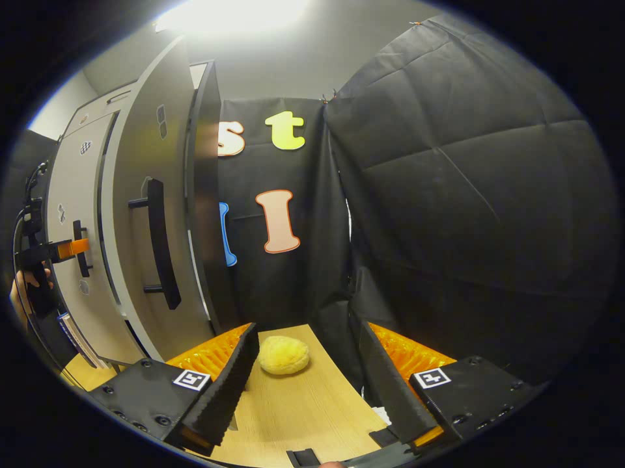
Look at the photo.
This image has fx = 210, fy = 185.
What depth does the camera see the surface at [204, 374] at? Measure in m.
roughly 0.062 m
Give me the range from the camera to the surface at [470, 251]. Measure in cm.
roughly 36.9 cm
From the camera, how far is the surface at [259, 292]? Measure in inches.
roughly 34.5 in
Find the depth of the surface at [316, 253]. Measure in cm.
roughly 92.6 cm
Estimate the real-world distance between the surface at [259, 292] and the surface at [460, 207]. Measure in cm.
roughly 83.7 cm
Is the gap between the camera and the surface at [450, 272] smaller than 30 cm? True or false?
false
